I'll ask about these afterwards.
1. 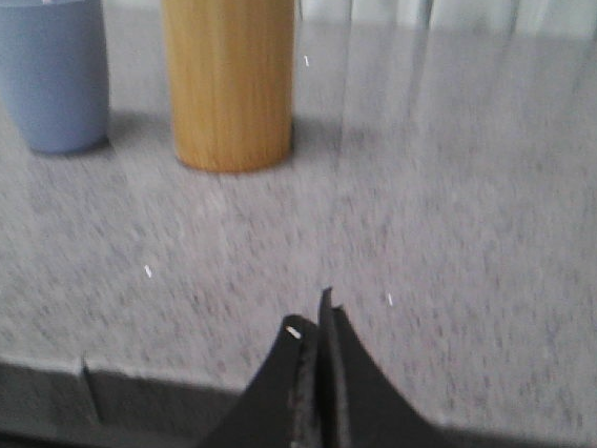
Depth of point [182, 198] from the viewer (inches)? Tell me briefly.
Looks like 12.0 in.
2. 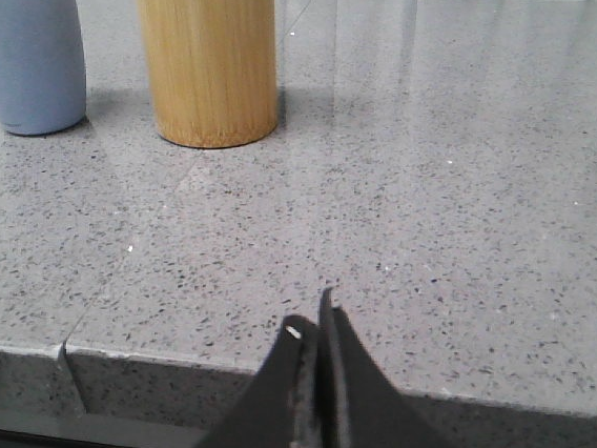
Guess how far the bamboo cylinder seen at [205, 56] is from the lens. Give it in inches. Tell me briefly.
11.2 in from the camera.
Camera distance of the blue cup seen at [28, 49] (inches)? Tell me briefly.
Around 11.8 in.
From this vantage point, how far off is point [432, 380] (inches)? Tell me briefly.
6.9 in or so.
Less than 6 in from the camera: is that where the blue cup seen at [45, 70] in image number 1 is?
no
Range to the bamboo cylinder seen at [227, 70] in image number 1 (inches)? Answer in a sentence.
The depth is 11.5 in.
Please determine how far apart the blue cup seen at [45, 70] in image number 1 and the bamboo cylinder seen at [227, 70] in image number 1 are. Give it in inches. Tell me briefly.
4.4 in
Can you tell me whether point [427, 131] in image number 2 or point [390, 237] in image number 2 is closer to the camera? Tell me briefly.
Point [390, 237] in image number 2, by the look of it.
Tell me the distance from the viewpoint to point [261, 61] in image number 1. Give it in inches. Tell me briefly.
Depth: 11.6 in.
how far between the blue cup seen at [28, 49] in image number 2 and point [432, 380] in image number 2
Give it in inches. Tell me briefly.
11.1 in or so.
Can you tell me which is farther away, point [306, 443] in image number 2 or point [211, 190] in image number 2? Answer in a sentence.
The farther one is point [211, 190] in image number 2.
